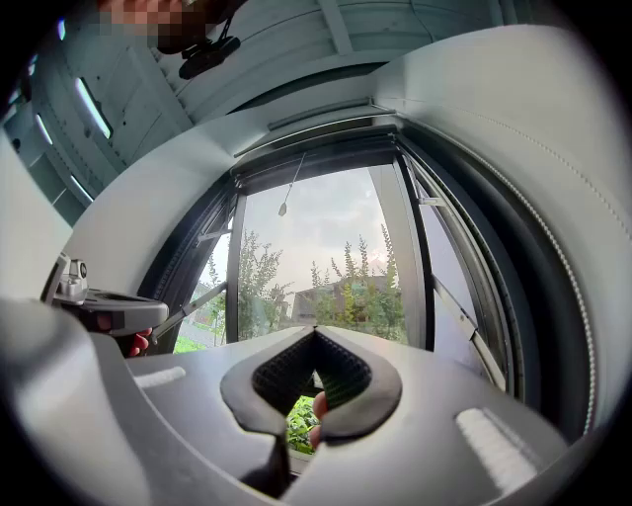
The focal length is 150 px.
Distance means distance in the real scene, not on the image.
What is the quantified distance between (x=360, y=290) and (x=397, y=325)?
0.15m

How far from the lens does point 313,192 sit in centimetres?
54.6

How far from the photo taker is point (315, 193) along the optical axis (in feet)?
1.78

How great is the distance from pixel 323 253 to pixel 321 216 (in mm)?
131

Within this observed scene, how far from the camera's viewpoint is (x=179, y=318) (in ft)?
1.14

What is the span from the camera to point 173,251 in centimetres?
35.5

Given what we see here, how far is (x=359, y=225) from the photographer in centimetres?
47.0

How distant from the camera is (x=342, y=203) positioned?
50.4 cm

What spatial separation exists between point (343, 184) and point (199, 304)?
65.2 cm

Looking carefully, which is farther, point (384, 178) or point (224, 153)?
point (224, 153)

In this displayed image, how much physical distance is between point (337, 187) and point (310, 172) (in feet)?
0.40

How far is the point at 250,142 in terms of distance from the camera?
0.73 m

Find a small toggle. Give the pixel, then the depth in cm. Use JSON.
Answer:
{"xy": [282, 210], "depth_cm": 57.1}

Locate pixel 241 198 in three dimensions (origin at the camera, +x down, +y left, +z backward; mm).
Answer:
(-249, 324, -622)

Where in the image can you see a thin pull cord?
(293, 182)

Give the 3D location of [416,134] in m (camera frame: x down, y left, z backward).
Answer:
(-0.335, -0.292, -0.311)

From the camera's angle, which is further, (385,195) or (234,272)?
(234,272)

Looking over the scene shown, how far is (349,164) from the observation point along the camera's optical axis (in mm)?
496
